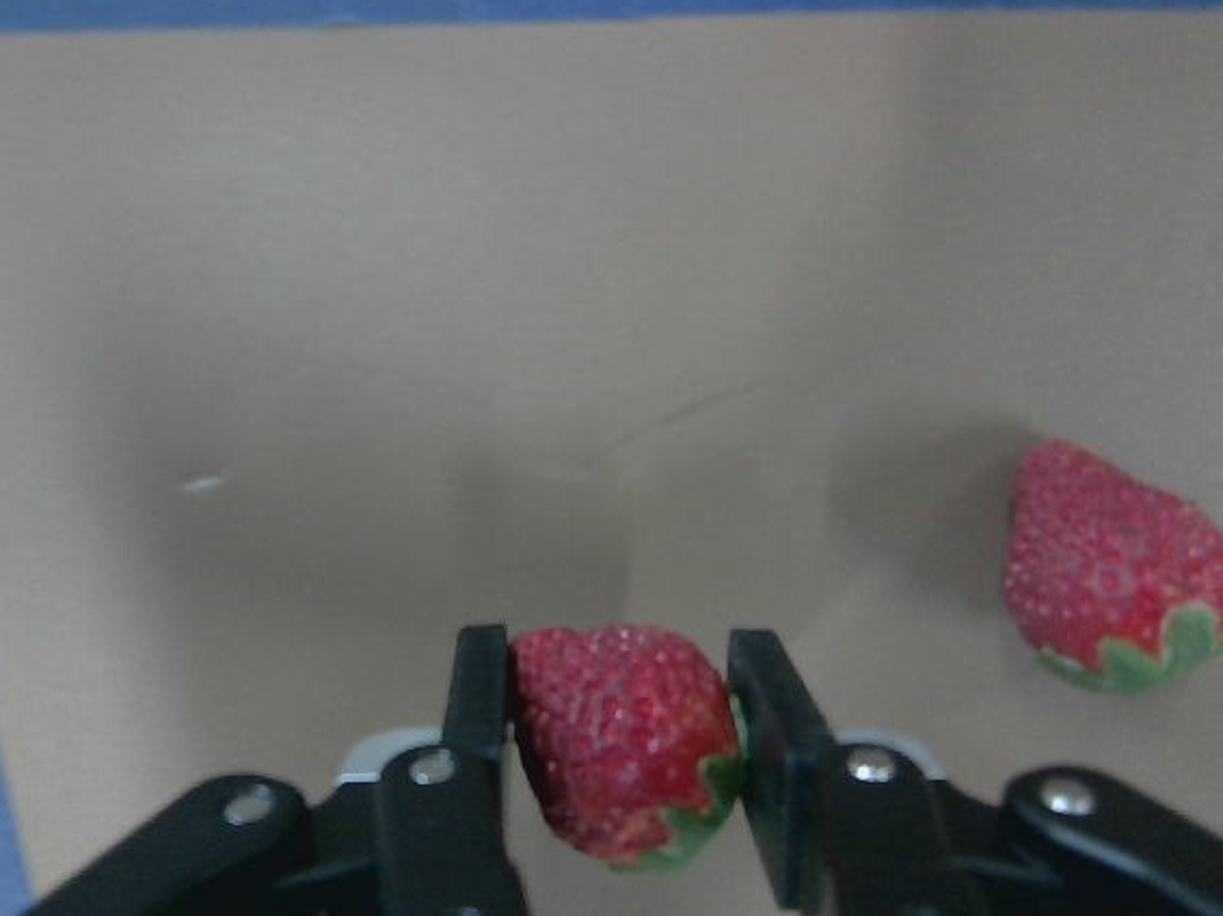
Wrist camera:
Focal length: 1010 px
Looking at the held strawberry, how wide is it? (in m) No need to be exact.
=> around 0.03 meters
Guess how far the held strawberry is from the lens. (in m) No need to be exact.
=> around 0.13 meters
